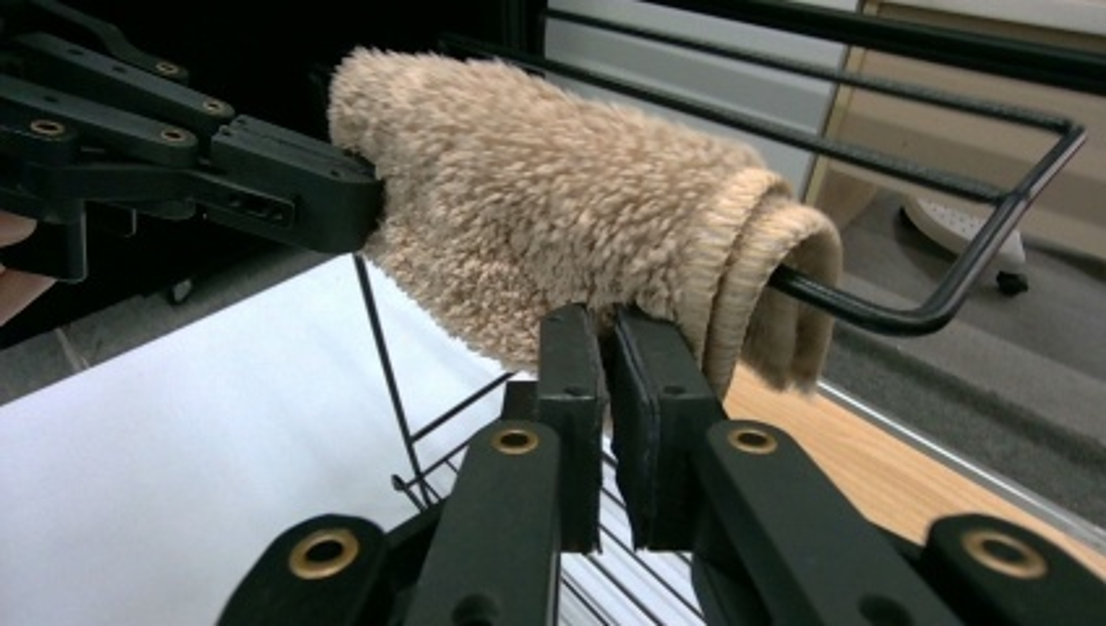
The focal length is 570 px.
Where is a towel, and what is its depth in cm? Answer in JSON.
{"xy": [567, 202], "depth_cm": 10.4}
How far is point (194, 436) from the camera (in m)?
0.39
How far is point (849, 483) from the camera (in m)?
0.38
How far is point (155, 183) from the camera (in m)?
0.13
